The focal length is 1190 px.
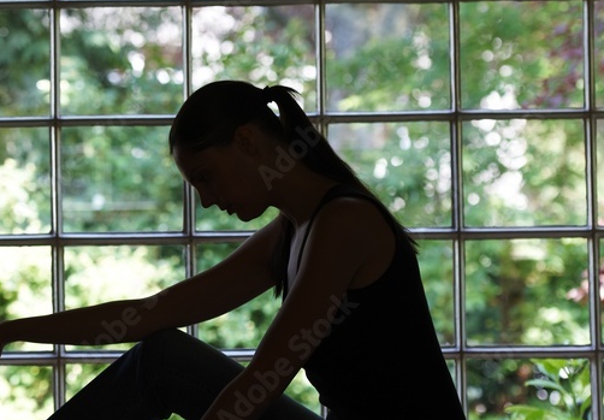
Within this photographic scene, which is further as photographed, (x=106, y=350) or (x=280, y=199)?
(x=106, y=350)

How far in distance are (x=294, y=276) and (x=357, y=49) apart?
789mm

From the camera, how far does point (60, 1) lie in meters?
2.86

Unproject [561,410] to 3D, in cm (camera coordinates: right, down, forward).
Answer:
(63, 49, 299)

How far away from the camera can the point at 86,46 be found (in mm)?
2883

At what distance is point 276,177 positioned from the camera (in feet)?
7.55

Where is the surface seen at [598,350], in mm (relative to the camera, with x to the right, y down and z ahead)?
(717, 341, 2974)

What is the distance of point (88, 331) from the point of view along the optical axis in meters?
2.46

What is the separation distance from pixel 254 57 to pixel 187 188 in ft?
1.20

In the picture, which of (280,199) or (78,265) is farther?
(78,265)

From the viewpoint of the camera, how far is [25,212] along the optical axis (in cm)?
287

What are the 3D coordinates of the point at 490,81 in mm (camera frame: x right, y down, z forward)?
(461, -318, 2962)

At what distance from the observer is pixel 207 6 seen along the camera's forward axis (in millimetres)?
2910

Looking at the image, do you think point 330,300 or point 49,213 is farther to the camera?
point 49,213

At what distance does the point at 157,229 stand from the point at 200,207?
12cm

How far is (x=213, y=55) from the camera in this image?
2.92m

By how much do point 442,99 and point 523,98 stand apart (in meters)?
0.20

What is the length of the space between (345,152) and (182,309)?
67 cm

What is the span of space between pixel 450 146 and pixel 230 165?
862mm

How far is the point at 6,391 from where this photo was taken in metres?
2.86

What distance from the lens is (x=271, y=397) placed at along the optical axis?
82.6 inches
